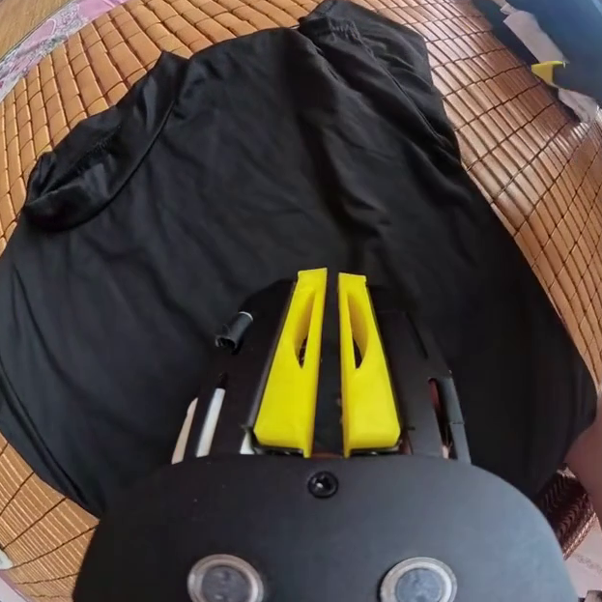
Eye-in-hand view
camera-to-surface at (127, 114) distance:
7.3 in
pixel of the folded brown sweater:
not in the image
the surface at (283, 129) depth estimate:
8.0 in
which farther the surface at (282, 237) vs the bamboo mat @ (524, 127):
the bamboo mat @ (524, 127)
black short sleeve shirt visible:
yes
